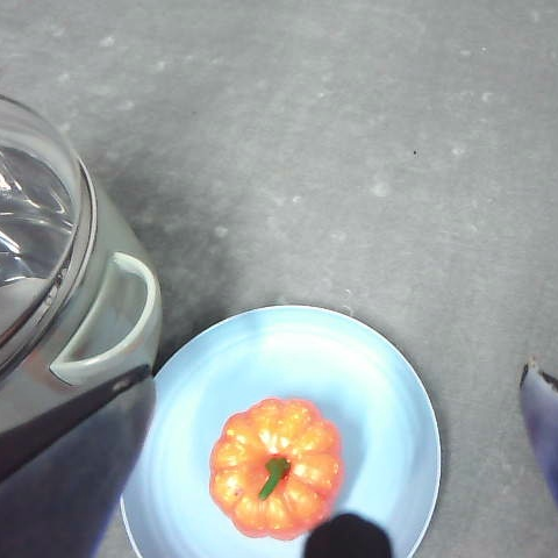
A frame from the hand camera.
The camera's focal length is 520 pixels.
forward distance from fingertips along the approach axis to the blue plate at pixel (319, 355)	0.222 m
lateral move to align with the blue plate	left: 0.014 m
gripper tip distance to the lid	0.329 m
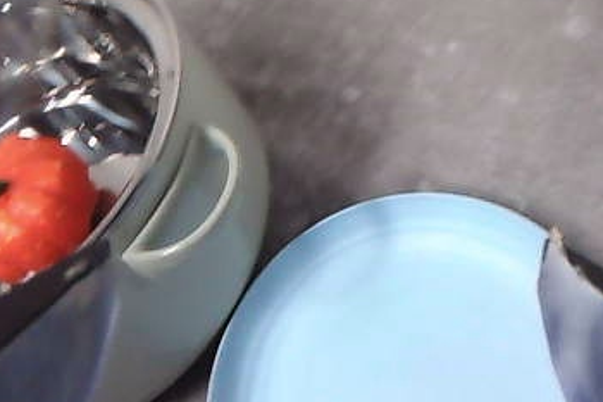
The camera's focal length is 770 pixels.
forward distance from fingertips along the approach axis to the blue plate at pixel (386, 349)	0.210 m
lateral move to align with the blue plate	right: 0.030 m
